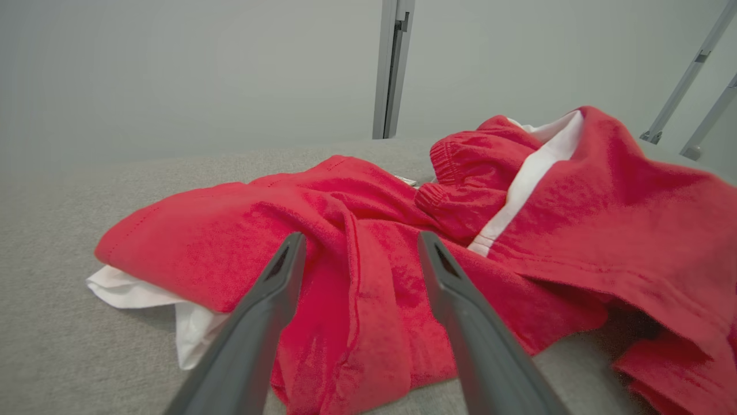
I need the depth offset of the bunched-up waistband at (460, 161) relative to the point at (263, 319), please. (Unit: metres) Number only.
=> 0.134
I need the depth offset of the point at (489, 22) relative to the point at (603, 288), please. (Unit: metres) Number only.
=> 0.491
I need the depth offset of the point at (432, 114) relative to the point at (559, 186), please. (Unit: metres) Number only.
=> 0.562
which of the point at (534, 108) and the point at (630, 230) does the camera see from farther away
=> point at (534, 108)
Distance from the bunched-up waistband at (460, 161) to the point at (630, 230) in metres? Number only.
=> 0.106
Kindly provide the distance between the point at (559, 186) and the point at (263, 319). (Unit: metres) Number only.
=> 0.168
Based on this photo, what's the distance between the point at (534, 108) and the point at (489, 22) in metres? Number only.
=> 0.296
